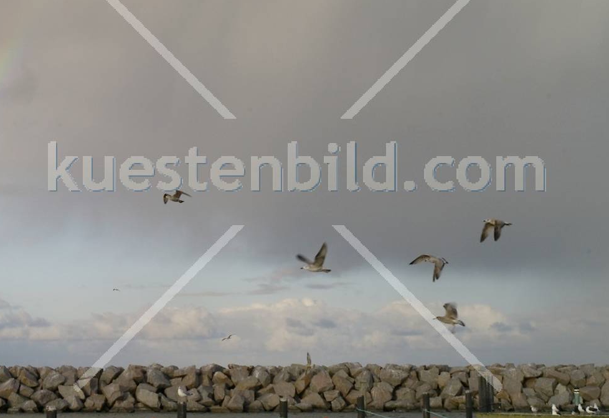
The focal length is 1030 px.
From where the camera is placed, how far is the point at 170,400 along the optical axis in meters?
71.4

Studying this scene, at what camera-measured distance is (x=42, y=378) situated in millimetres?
71590

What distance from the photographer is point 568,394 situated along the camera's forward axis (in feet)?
216

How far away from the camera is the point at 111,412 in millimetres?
72139

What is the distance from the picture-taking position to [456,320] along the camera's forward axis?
1525 inches

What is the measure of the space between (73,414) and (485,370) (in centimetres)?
2998

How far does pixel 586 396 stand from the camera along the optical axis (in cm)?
6731

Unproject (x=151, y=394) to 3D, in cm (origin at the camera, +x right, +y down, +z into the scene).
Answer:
(-1048, 1270, 7080)

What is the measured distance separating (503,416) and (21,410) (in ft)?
131

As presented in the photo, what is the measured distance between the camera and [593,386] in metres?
67.7

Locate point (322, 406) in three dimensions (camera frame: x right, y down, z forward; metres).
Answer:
(1.23, 13.33, 69.78)

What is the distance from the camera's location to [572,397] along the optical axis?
213 ft

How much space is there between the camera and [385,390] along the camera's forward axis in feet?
226

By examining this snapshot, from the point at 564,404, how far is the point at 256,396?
20577mm

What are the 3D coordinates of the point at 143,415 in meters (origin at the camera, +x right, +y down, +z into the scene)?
(-11.64, 14.97, 74.74)

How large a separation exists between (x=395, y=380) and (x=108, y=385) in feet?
64.4

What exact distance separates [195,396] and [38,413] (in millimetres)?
11202
